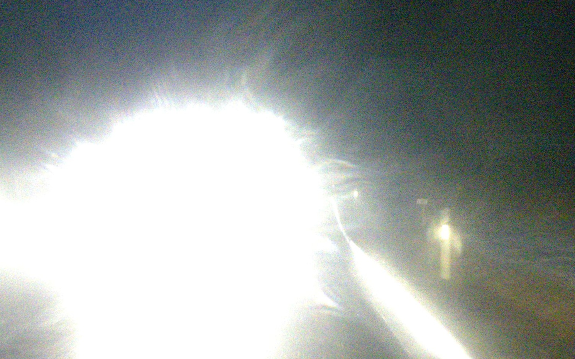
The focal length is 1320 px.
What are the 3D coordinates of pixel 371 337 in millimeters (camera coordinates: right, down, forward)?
(797, 1495, 12555)

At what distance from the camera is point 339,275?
20.1 m

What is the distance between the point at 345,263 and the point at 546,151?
12772 millimetres

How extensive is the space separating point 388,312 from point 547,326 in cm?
231

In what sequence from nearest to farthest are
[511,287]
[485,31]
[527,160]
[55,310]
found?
[55,310]
[511,287]
[527,160]
[485,31]

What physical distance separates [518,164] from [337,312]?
67.3ft

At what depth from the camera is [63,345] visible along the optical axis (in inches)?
462

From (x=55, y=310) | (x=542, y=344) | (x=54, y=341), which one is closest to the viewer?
(x=542, y=344)

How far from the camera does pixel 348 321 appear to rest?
559 inches

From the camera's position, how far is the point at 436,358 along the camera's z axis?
36.6 ft

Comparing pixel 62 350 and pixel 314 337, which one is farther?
pixel 314 337

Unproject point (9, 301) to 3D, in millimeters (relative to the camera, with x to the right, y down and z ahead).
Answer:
(-3295, 1437, 15582)

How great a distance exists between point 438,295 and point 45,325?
4.63 metres

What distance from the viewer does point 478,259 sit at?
2141cm

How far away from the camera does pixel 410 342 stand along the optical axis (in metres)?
12.2

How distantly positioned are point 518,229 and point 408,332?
15.8 m

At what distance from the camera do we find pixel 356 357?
1109cm

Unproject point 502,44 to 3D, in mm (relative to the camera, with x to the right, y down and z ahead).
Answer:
(6554, -4104, 40442)

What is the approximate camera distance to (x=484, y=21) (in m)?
38.2

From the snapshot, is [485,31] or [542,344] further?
[485,31]

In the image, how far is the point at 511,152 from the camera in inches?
1469

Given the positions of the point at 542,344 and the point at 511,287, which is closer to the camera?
the point at 542,344

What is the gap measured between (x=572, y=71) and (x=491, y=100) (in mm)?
9515
